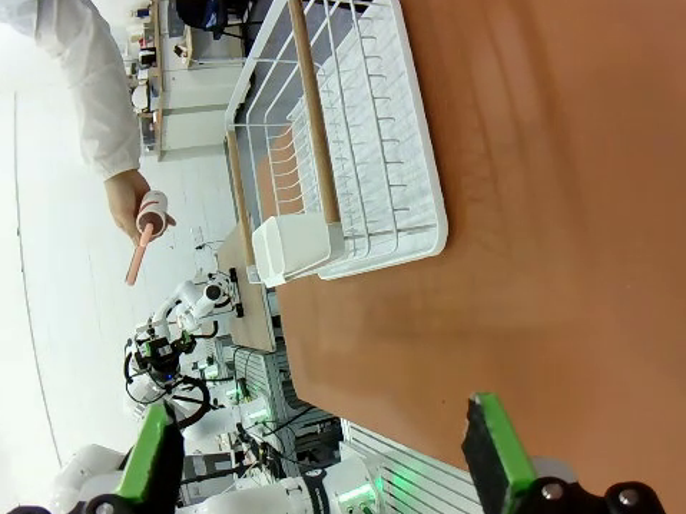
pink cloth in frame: No
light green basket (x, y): Can't see any light green basket
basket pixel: x=361, y=171
